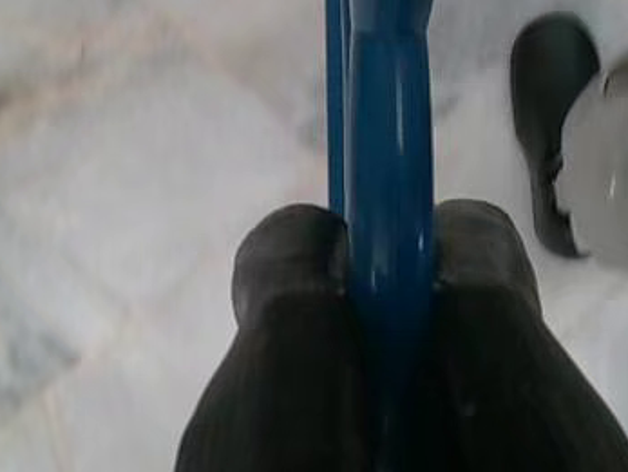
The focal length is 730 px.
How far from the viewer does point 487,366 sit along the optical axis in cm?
6.6

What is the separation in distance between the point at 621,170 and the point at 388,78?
228 millimetres

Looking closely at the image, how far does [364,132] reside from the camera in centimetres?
7.4

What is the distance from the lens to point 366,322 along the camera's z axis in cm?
7.5

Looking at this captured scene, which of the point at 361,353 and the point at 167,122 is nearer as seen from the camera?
the point at 361,353

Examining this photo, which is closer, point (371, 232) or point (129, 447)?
point (371, 232)

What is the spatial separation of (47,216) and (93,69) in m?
0.137

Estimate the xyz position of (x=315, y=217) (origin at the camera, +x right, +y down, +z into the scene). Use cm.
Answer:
(0.0, -0.2, 9.4)

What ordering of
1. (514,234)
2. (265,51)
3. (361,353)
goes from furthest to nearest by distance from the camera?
(265,51) → (514,234) → (361,353)

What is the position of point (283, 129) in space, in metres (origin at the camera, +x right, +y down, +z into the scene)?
(-0.025, -0.090, 0.606)

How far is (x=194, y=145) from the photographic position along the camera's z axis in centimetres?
62.0

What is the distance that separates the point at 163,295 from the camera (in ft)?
2.114

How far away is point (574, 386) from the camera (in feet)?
0.214

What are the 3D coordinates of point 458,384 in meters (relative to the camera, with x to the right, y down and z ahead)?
(0.013, 0.013, 0.066)

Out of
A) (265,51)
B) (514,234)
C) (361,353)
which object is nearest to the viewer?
(361,353)

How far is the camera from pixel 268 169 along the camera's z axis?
613 mm

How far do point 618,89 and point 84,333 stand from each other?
1.718 feet

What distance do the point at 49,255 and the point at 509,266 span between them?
0.630 metres

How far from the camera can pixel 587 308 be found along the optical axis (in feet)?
1.947

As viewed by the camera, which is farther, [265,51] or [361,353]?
[265,51]

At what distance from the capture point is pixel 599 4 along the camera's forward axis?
0.553 m

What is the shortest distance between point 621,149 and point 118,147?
458mm
